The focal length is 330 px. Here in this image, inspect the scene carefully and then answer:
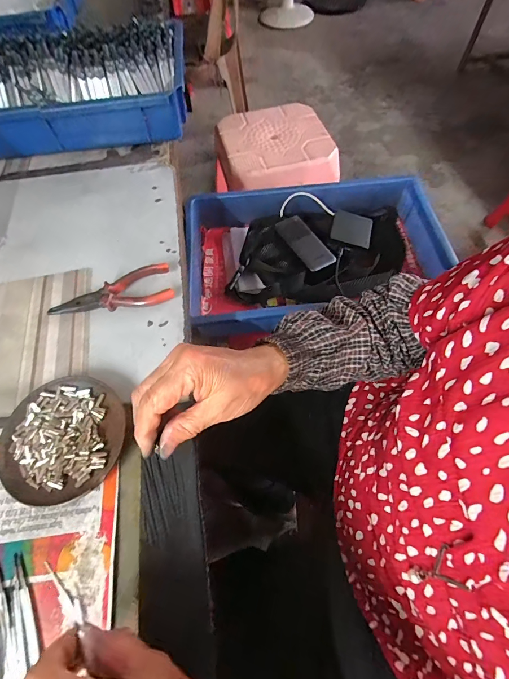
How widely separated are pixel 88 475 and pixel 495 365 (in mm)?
330

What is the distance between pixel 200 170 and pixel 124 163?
5.050 feet

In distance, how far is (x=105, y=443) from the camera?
0.993ft

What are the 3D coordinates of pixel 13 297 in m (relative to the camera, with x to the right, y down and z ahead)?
(-0.302, -0.052, 0.408)

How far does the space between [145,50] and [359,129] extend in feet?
5.041

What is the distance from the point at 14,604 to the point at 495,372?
39.5cm

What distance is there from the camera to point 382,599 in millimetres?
312

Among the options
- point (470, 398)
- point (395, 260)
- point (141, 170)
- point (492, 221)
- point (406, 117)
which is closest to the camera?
point (470, 398)

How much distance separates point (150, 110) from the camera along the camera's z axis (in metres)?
0.519

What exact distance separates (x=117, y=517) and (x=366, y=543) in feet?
0.791

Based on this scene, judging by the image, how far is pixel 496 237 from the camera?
1.260m

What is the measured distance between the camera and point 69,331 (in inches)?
15.00

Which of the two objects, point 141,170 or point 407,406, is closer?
point 407,406

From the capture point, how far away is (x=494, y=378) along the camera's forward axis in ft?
0.731

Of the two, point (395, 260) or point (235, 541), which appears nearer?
point (395, 260)

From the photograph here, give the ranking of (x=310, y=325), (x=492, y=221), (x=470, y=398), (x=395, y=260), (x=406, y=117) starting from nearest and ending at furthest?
(x=470, y=398) < (x=310, y=325) < (x=395, y=260) < (x=492, y=221) < (x=406, y=117)

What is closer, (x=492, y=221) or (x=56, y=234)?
(x=56, y=234)

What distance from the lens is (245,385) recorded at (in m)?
0.254

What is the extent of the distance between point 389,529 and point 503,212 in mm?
1421

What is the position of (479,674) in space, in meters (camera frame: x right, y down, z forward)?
(0.149, 0.222, 0.217)

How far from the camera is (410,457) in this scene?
26.8 cm

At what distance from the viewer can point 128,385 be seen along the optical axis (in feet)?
1.128

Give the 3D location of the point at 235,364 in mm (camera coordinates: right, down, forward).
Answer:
(-15, 19, 255)
